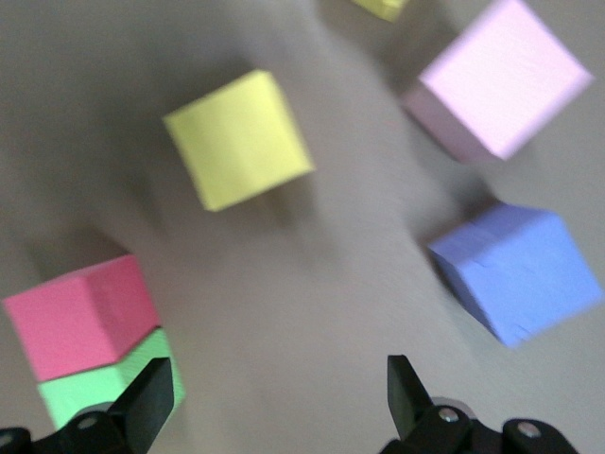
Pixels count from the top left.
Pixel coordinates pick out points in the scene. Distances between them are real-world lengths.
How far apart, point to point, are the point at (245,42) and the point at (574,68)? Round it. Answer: 20 centimeters.
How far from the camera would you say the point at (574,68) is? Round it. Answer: 19 centimeters.
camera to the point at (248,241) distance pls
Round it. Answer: 28 centimeters.
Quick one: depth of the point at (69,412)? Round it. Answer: 25 centimeters.
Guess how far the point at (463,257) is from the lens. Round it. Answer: 22 centimeters.
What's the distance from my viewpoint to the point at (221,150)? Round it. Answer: 21 centimeters.
